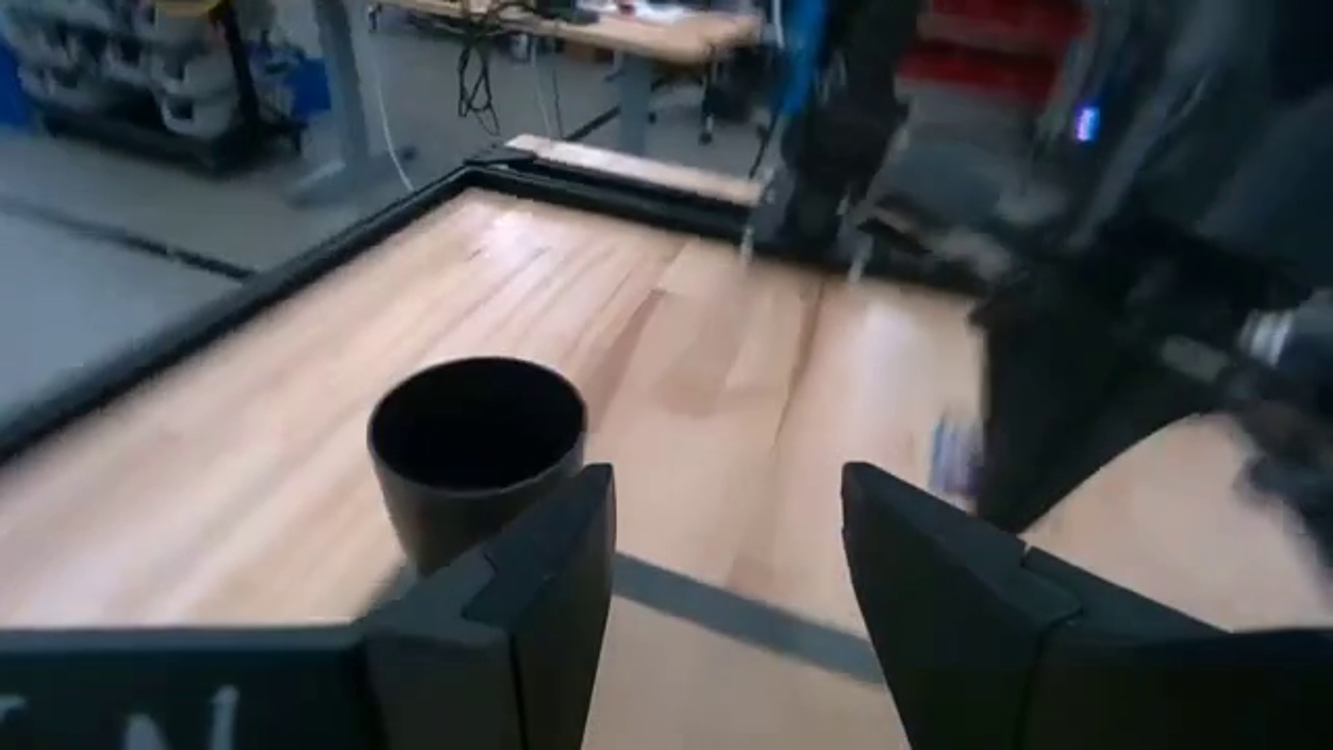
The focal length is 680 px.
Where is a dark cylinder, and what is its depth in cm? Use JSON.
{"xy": [480, 426], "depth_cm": 28.0}
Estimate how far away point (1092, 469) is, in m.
0.213
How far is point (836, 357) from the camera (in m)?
0.540
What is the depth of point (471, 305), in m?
0.543
